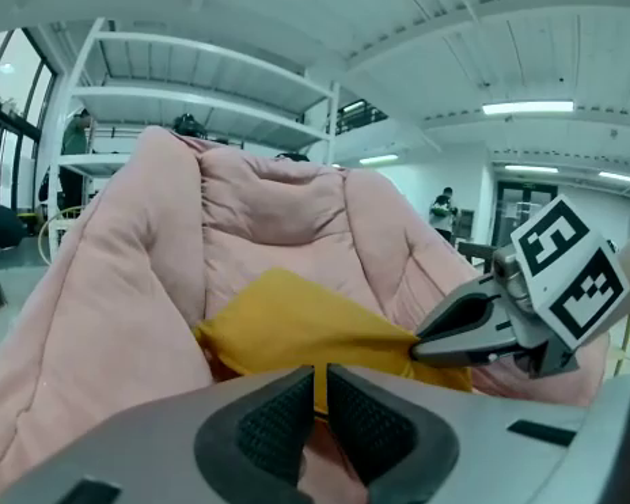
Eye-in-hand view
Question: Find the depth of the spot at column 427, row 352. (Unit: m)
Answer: 0.164

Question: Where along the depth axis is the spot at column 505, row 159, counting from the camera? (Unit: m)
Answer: 3.616

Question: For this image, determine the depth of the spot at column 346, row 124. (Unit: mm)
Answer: 4430

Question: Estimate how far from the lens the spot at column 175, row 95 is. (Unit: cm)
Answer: 98.8

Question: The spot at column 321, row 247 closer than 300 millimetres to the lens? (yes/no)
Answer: No.

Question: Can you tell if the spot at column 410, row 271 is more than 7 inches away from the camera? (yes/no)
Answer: Yes.

